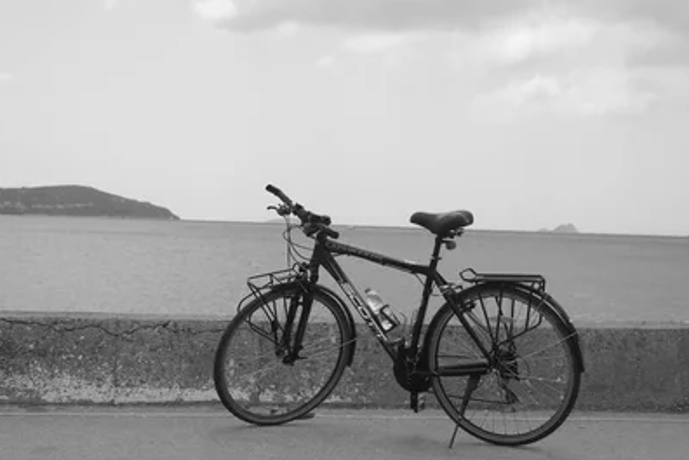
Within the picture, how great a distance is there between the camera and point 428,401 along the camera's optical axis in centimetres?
711

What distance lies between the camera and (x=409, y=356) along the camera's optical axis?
252 inches

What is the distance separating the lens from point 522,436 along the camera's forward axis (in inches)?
242

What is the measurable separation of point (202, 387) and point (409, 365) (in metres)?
1.28

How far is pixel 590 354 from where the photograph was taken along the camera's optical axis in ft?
23.7

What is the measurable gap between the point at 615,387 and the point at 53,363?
3.26 meters

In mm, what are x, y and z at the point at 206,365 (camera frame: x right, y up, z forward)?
(-789, -769, 6965)

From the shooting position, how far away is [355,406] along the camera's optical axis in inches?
276

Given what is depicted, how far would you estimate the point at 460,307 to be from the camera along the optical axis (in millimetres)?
6242

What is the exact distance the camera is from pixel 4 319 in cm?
695

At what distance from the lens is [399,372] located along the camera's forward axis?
6425mm

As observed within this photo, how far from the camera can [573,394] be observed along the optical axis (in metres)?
6.14

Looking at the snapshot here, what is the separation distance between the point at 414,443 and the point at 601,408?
1.61 metres

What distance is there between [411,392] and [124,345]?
1.71m

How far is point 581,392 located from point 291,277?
1.89m

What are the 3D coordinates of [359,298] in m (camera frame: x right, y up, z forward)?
(0.08, -0.37, 6.59)

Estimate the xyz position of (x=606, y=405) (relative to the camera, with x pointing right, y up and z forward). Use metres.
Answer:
(1.53, -1.02, 7.18)

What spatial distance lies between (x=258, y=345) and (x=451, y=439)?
1.26 m
